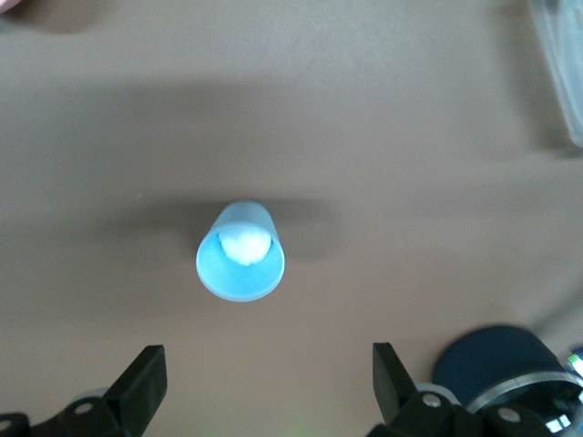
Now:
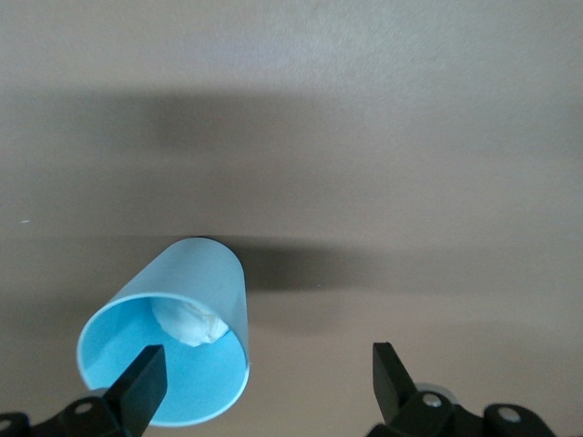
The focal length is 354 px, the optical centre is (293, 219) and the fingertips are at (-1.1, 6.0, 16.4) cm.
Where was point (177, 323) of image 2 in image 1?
[237, 248]
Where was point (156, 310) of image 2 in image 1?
[224, 244]
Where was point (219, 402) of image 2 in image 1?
[268, 282]
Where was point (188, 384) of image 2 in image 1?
[246, 279]
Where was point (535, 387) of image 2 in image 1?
[458, 292]
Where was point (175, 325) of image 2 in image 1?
[235, 250]
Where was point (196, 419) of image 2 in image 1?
[254, 293]
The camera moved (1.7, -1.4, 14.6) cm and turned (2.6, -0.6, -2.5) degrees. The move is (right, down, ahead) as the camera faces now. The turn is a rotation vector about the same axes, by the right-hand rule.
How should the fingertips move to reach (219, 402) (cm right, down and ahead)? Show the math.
Same point in image 1: (268, 282)
Lens distortion: small
Without the rotation = (268, 282) rotated by (-2.6, 0.6, 2.5) degrees = (268, 298)
Shift in y = 298 − 402 = -104 px
Pixels from centre = 298 − 219 = 79 px
Depth = (focal length × move down − pixels from centre × move ahead) ÷ shift = (354 × (-1.4) − 79 × 14.6) ÷ (-104) = (-495.6 − 1153.4) ÷ (-104) = -1649 ÷ (-104) = 15.9 cm
Right of the camera = (x − centre x) × depth ÷ focal length = (219 − 293) × 15.9 ÷ 354 = -3.3 cm
Down from the camera = (y − centre y) × depth ÷ focal length = (402 − 219) × 15.9 ÷ 354 = 8.2 cm
From the fingertips = (right, down, depth) − fingertips = (-3.3, 8.2, 15.9) − (-1.1, 6.0, 16.4) = (-2.2, 2.2, -0.5) cm
Between the fingers? no
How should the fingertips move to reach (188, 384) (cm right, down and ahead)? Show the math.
Same point in image 1: (246, 279)
Lens distortion: small
Without the rotation = (246, 279) rotated by (-2.6, 0.6, 2.5) degrees = (246, 294)
Shift in y = 294 − 384 = -90 px
Pixels from centre = 294 − 219 = 75 px
Depth = (focal length × move down − pixels from centre × move ahead) ÷ shift = (354 × (-1.4) − 75 × 14.6) ÷ (-90) = (-495.6 − 1095) ÷ (-90) = -1590.6 ÷ (-90) = 17.7 cm
Right of the camera ≈ -5.4 cm
Down from the camera ≈ 8.4 cm
From the fingertips = (right, down, depth) − fingertips = (-5.4, 8.4, 17.7) − (-1.1, 6.0, 16.4) = (-4.3, 2.4, 1.3) cm
Between the fingers? no
